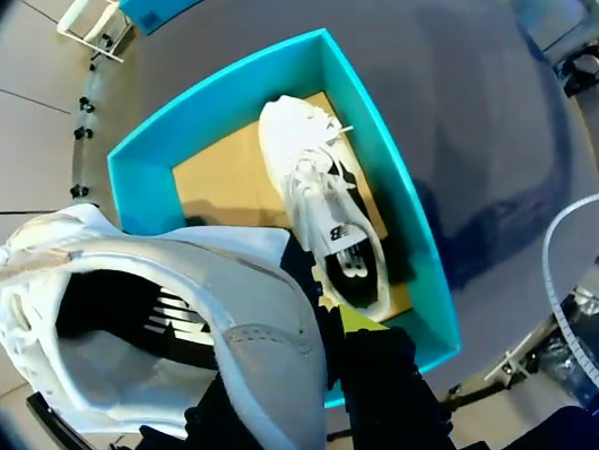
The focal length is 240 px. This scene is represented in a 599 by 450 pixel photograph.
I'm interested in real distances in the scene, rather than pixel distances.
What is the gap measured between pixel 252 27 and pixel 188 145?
0.265m

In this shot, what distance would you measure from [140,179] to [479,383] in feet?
6.687

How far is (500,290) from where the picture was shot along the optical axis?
0.994 feet

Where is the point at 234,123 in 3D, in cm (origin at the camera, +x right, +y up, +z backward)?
(-9.6, 14.4, -31.4)

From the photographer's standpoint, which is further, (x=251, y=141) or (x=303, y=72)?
(x=251, y=141)

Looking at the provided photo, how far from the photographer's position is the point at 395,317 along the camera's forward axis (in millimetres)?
324

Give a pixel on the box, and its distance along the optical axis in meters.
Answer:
[406,210], 0.210 meters

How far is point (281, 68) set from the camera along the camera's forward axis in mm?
228

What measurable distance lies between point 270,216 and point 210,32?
403 mm

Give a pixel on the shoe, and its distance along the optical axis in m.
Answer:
[321, 198], 0.236 m

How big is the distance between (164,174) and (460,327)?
552mm

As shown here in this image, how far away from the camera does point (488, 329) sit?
0.308 meters

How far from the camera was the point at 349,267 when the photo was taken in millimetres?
285

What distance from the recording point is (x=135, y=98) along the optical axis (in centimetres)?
37.3

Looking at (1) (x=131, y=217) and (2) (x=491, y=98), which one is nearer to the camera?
(1) (x=131, y=217)

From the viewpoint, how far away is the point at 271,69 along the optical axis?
0.734ft

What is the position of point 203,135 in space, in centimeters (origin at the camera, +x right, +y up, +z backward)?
(-13.9, 12.6, -30.5)

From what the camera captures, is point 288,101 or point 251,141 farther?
point 251,141

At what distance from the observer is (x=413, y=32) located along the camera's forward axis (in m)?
0.294
